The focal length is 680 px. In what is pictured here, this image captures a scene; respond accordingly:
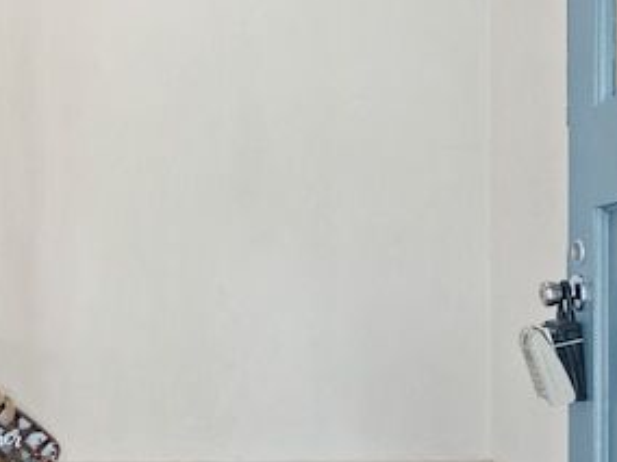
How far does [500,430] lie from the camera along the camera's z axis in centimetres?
241

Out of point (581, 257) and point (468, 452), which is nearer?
point (581, 257)

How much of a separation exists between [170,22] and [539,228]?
1432mm

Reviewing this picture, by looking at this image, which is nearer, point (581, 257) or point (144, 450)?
point (581, 257)

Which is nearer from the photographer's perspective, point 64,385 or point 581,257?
point 581,257

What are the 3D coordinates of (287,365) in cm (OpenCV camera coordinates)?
(-8, 49, 243)

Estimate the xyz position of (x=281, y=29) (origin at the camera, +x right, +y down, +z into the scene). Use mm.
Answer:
(-109, -720, 2497)

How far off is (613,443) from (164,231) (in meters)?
1.73

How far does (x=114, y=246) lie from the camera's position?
7.79 feet

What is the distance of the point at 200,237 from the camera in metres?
2.42

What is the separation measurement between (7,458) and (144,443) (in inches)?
18.3

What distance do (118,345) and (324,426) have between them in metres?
0.79

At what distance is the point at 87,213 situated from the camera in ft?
7.76

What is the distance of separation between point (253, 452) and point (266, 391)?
222 millimetres

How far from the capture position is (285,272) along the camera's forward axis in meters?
2.45

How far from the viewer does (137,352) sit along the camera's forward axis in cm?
237

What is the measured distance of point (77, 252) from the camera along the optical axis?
2355 millimetres

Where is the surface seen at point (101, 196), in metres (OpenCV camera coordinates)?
(-0.75, -0.12, 2.38)

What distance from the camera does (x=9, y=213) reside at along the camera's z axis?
2.33m

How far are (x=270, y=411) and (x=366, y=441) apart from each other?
36 cm

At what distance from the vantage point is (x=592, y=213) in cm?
103
